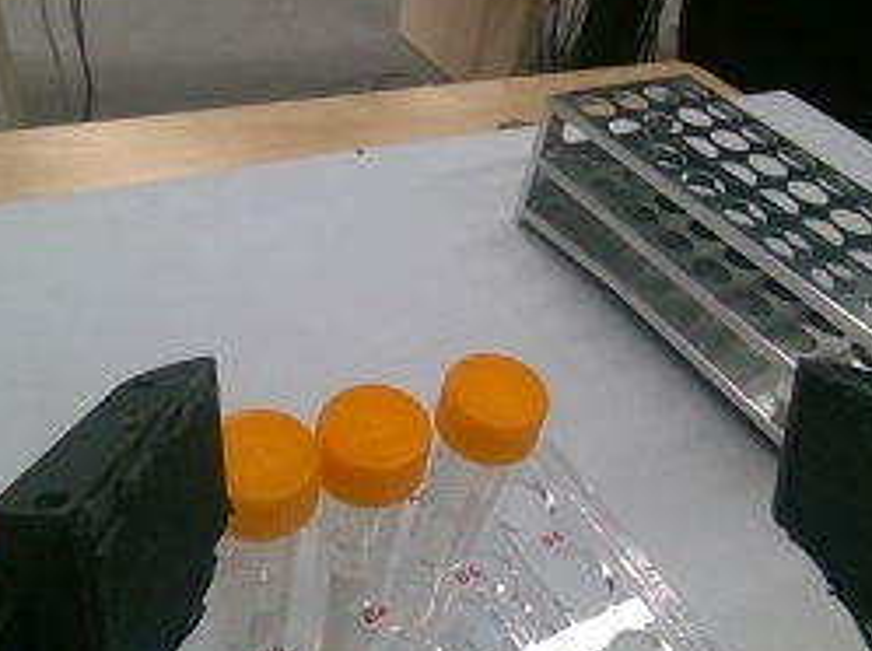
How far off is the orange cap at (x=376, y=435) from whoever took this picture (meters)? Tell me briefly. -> Along the camera's viewing axis, the orange cap at (x=376, y=435) is 0.135 m out.
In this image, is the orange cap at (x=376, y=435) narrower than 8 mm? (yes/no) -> No
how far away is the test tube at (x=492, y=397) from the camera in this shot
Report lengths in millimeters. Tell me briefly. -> Along the camera's viewing axis, the test tube at (x=492, y=397) is 145 mm out.
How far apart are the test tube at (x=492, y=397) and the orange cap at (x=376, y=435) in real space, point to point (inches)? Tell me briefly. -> Between the test tube at (x=492, y=397) and the orange cap at (x=376, y=435), the distance is 1.0 in.
